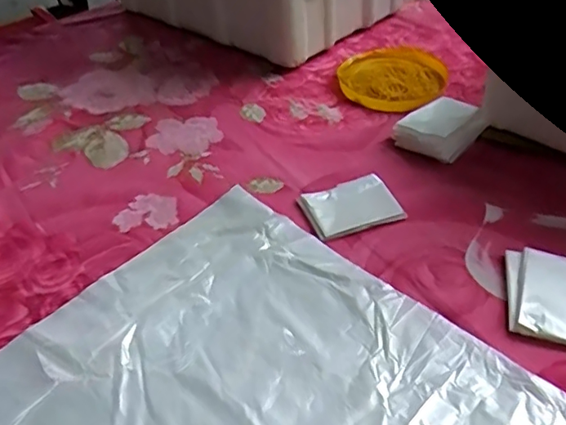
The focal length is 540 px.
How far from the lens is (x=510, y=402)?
14.02 inches

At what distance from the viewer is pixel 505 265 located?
0.446 m

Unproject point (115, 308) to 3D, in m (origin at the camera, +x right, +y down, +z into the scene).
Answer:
(-0.134, 0.077, 0.432)

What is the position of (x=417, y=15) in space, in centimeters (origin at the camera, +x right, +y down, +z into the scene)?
(19.5, -28.4, 78.1)

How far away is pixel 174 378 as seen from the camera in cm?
38.9

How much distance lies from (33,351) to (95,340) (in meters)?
0.047

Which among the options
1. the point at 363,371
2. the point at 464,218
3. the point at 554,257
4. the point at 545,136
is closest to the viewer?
the point at 363,371

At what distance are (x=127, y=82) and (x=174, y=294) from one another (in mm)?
366

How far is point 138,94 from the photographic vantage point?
0.676 metres

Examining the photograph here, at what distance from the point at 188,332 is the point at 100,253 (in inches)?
5.32

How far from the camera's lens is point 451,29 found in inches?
29.61

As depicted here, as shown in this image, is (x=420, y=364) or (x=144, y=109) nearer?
(x=420, y=364)

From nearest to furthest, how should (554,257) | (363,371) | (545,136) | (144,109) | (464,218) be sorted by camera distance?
(363,371) < (554,257) < (464,218) < (545,136) < (144,109)

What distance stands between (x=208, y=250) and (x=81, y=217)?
145 mm

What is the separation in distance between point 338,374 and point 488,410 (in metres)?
0.100

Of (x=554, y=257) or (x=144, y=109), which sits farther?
(x=144, y=109)

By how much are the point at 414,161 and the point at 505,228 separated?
12.3 cm

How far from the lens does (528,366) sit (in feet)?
1.234

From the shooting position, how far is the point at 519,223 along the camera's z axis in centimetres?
48.5

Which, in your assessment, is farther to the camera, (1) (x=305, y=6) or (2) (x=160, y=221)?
(1) (x=305, y=6)

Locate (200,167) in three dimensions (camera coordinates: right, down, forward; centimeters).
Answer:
(-8.7, -4.8, 56.9)

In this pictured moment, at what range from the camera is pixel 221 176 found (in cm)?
55.9

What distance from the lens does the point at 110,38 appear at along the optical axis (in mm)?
800
